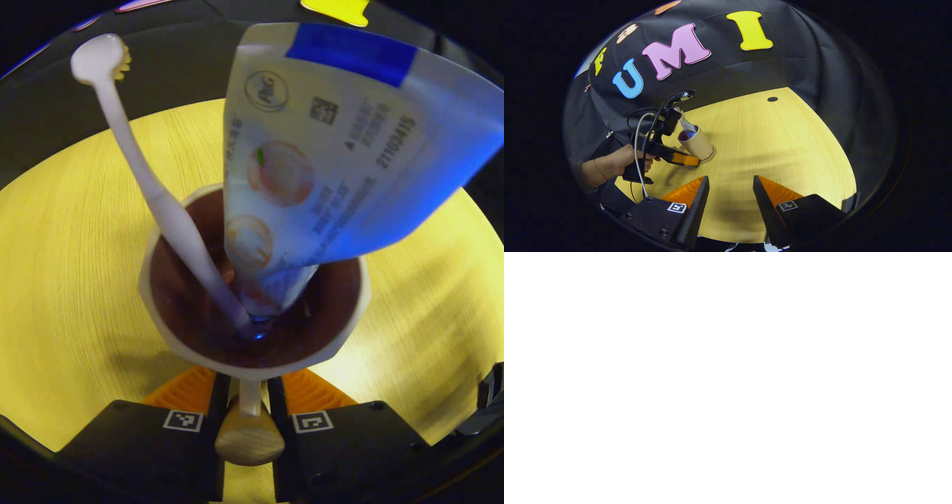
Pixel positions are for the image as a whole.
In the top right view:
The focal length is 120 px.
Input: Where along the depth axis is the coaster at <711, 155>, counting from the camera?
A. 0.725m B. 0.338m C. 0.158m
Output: B
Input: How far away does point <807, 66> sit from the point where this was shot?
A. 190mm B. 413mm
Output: B
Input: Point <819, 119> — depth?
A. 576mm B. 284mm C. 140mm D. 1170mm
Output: B
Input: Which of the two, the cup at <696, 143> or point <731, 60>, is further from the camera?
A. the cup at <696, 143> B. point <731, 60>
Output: B
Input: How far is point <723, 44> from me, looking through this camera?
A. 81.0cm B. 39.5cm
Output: B
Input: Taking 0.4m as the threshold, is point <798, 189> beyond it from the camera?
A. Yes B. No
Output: B
